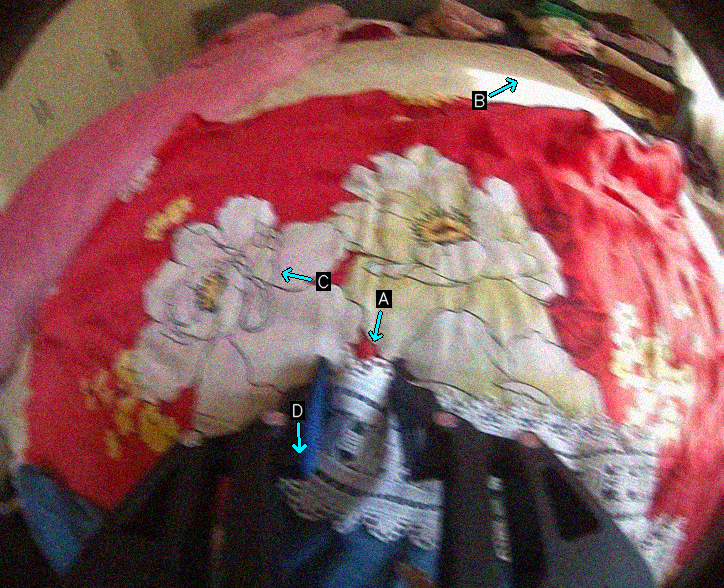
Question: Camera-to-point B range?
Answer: About 38.4 cm.

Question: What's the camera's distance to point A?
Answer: About 12.8 cm.

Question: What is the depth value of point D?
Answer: About 6.6 cm.

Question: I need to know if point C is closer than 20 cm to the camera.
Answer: Yes.

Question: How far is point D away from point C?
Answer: About 10.6 cm.

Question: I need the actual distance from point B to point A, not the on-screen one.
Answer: About 62.9 cm.

